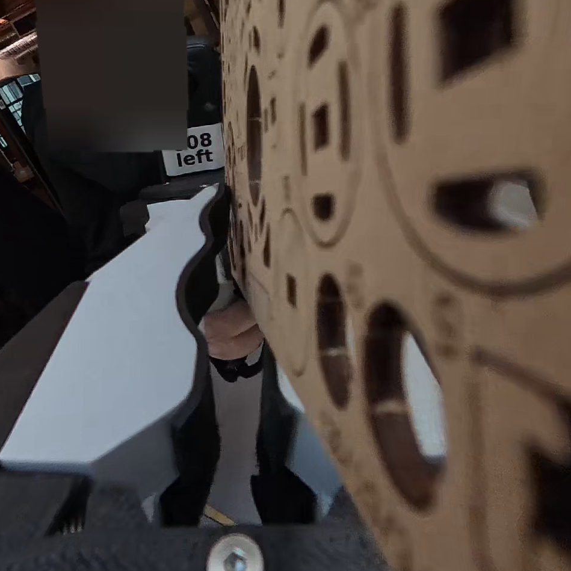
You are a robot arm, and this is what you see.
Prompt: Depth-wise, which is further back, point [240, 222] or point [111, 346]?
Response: Point [240, 222]

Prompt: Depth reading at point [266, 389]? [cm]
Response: Approx. 8.3 centimetres

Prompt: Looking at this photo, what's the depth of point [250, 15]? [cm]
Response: Approx. 8.8 centimetres

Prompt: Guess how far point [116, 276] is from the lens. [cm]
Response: Approx. 9.4 centimetres

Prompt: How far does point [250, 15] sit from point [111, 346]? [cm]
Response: Approx. 6.7 centimetres

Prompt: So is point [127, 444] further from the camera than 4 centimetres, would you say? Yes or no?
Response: Yes

